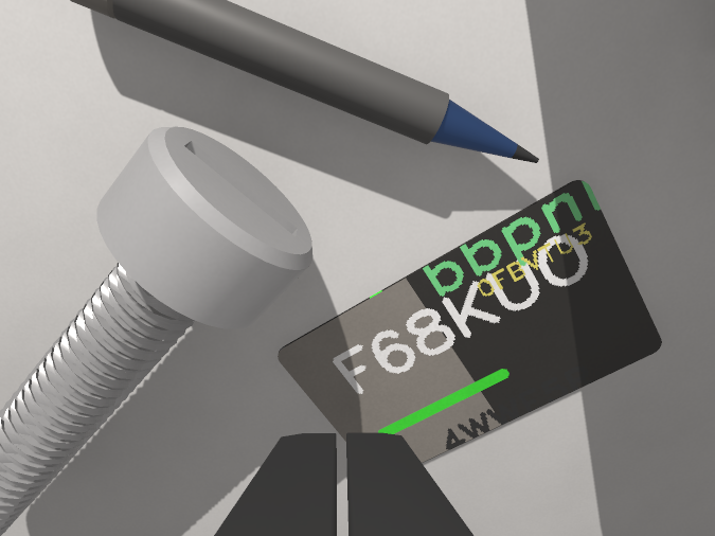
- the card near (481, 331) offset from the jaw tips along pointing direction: 5 cm
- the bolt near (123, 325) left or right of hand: Left
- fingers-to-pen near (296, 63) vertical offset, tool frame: Up: 5 cm
